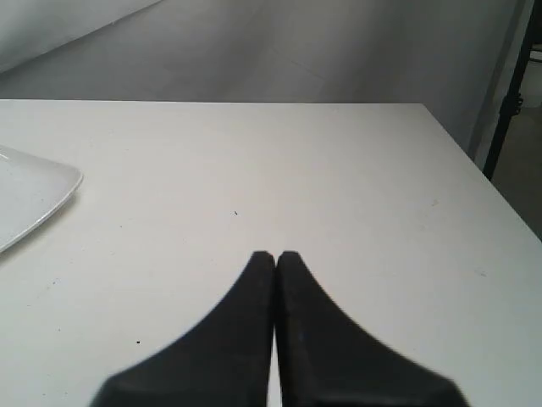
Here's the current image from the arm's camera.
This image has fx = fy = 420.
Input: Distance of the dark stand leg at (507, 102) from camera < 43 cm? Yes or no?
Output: No
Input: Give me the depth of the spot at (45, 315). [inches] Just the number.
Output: 12.4
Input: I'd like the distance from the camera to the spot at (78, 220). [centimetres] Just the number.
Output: 40.8
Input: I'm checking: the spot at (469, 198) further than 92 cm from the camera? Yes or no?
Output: No
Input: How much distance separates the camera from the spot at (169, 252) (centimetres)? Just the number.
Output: 37.6
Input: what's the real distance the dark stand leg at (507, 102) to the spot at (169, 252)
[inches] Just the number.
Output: 30.2
